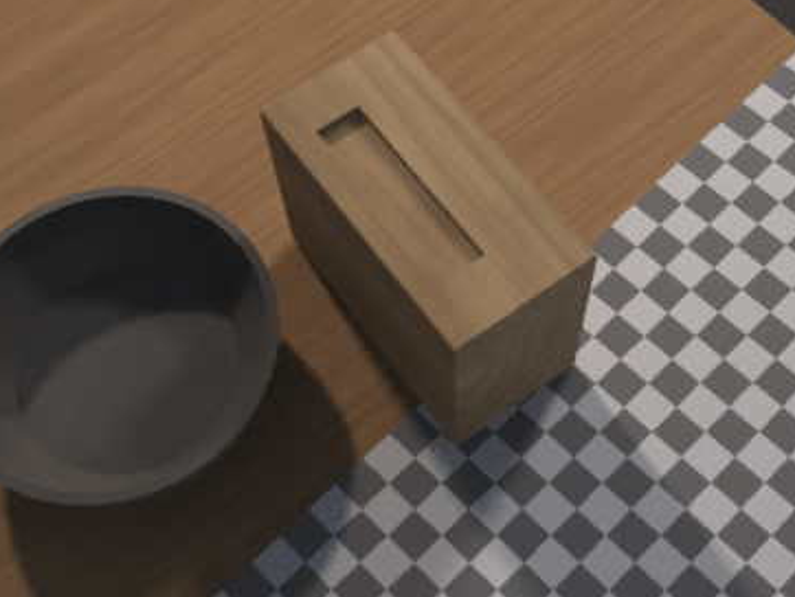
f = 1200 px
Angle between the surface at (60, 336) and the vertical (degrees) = 90 deg
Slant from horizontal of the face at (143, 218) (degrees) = 67 deg
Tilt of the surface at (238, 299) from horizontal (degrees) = 51 deg
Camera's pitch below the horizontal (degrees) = 64 deg
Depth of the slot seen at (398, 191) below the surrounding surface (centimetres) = 0.3 centimeters
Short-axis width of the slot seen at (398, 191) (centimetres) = 1.4 centimeters
